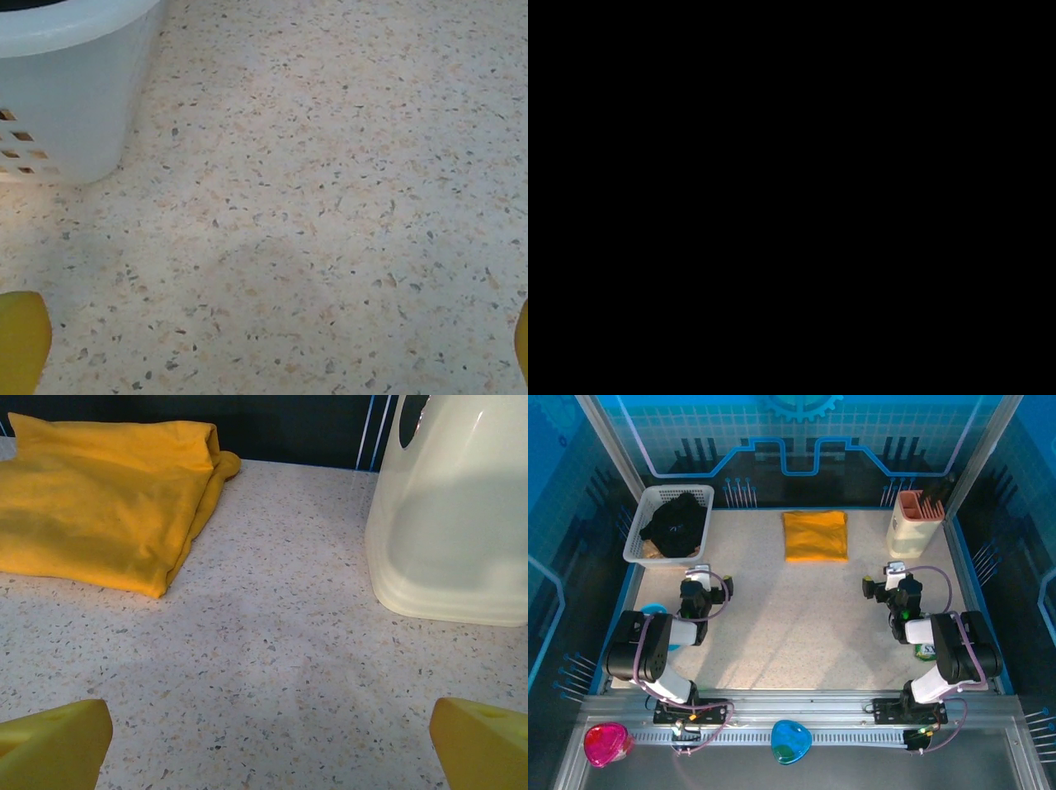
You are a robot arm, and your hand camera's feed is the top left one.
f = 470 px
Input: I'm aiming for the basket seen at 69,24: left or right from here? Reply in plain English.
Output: Easy: left.
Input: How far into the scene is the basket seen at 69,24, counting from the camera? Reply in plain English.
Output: Approximately 10.6 cm.
